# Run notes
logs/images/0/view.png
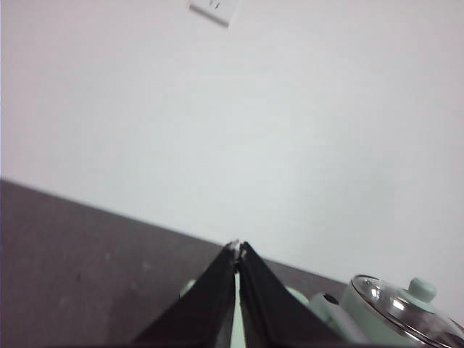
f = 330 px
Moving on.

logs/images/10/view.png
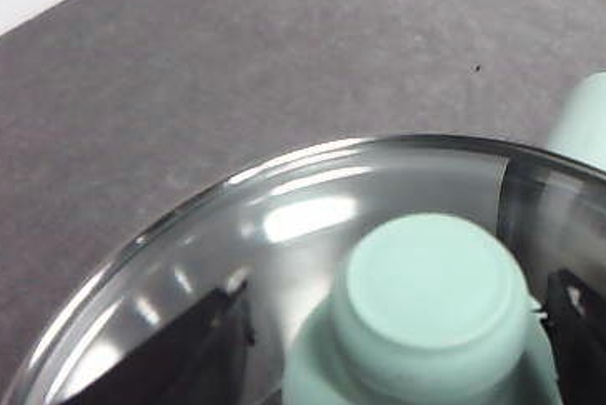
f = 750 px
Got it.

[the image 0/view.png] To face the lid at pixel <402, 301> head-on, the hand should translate 21 cm to the right and 23 cm down.
